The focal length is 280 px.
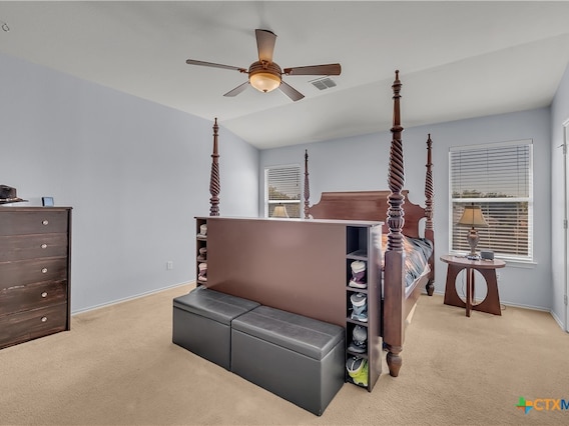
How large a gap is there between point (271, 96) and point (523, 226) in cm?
371

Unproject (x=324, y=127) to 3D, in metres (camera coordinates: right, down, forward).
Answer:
(0.65, -1.42, 4.59)

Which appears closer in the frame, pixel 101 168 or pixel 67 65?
pixel 67 65

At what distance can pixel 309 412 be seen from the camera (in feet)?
5.60

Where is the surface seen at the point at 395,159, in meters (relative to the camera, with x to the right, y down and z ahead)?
(0.84, -0.41, 2.11)

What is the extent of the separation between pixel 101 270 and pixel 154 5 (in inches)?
117

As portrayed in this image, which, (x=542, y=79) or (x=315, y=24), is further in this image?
(x=542, y=79)

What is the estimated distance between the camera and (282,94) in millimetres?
3740

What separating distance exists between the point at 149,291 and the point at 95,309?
28.4 inches

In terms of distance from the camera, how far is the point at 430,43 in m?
2.51

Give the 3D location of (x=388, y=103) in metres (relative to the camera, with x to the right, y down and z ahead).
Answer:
(1.38, -1.47, 3.72)

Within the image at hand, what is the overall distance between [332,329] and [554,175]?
336cm

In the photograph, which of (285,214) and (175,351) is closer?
(175,351)

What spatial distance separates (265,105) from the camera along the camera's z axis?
13.4 ft

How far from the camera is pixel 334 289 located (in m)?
2.02

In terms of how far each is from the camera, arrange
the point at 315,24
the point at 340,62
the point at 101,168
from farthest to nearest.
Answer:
the point at 101,168 > the point at 340,62 > the point at 315,24

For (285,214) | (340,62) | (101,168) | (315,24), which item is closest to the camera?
(315,24)

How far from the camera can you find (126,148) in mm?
3684

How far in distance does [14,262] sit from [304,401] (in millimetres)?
2794

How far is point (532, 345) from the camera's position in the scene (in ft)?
8.46

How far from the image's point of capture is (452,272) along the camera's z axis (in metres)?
3.61

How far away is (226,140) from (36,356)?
3.96 meters

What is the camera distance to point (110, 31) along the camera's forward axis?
94.5 inches
